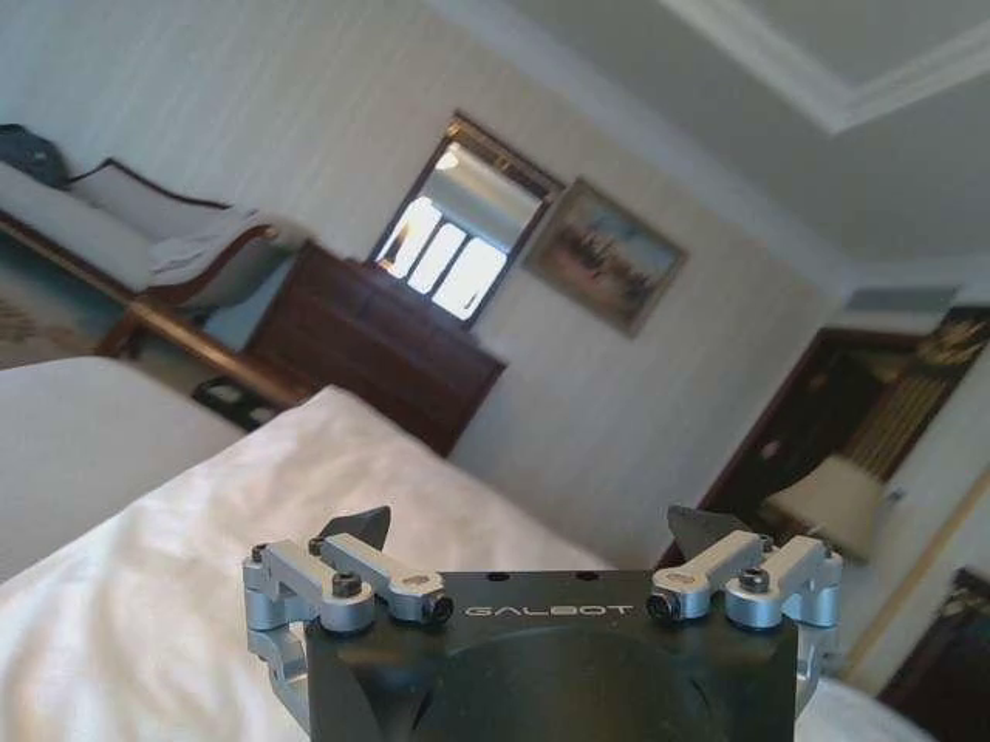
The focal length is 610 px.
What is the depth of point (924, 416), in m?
2.628
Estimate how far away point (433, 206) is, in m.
3.412
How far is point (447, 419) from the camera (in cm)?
314.0
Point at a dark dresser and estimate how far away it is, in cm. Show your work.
Pixel: (373, 356)
Edge pixels: (277, 293), (475, 411)
Size in pixels = sqrt((475 - 277)**2 + (411 - 293)**2) = 230 px
Physical size ~ 113.8 cm
Distance = focal length * physical size / size in pixels = 610 * 113.8 / 230 = 301.8 cm
